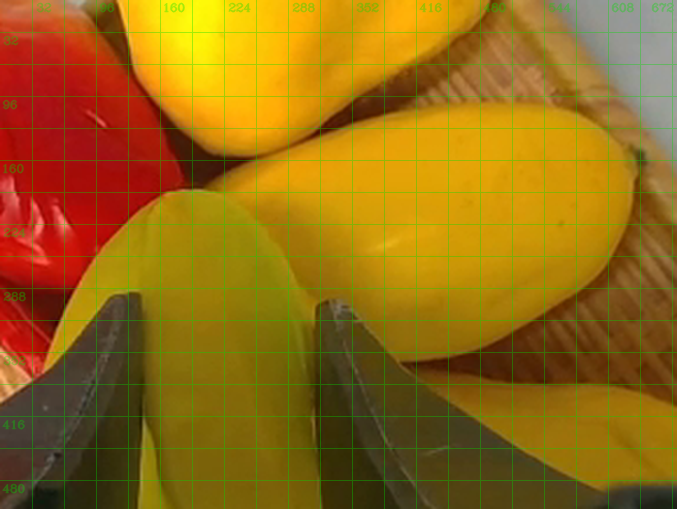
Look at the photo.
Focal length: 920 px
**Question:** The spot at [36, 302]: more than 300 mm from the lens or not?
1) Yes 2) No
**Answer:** 2) No

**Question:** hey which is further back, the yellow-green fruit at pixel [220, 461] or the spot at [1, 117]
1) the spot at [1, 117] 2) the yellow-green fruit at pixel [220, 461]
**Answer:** 1) the spot at [1, 117]

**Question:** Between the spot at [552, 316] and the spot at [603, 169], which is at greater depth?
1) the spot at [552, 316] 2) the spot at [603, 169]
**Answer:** 1) the spot at [552, 316]

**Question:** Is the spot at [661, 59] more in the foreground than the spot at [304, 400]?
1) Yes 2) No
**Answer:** 2) No

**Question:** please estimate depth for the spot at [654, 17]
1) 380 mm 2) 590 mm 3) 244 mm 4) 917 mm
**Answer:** 3) 244 mm

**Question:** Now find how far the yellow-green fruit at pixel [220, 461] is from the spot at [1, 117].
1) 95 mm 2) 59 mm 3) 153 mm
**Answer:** 1) 95 mm

